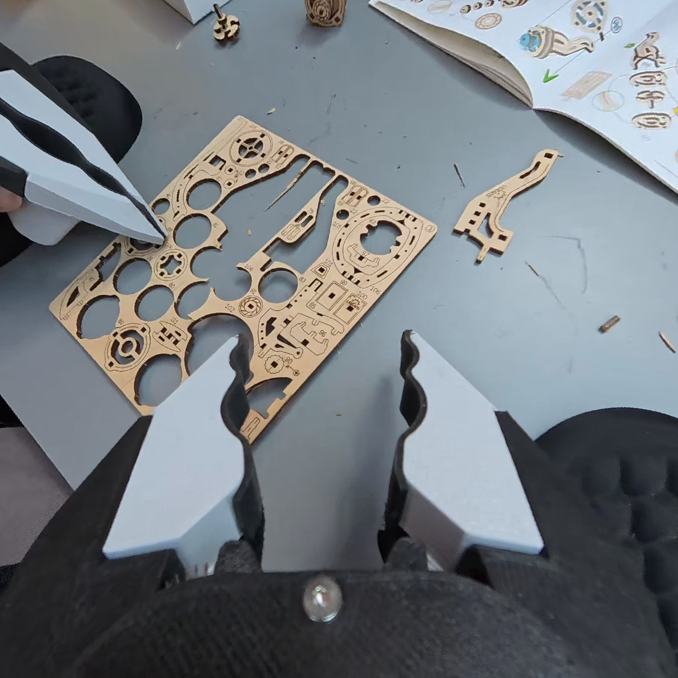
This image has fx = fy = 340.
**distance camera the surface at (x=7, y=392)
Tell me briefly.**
Approximately 7.7 inches.

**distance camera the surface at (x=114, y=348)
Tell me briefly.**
Approximately 7.6 inches.

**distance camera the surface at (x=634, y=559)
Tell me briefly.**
Approximately 4.6 inches.

